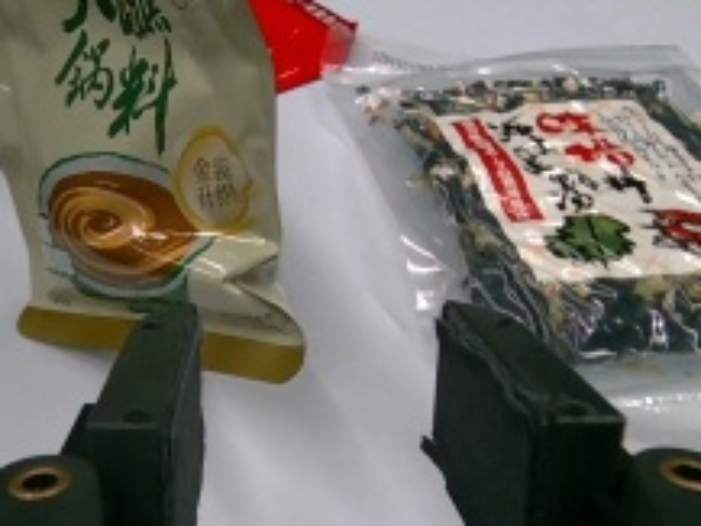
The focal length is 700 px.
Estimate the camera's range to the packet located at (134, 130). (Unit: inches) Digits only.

7.2

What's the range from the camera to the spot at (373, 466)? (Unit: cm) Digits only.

20.9

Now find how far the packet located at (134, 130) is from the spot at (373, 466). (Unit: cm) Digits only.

11.8

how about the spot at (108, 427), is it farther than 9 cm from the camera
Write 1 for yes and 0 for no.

0

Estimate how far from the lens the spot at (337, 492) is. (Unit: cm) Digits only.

20.1

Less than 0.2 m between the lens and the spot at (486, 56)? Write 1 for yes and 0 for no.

0

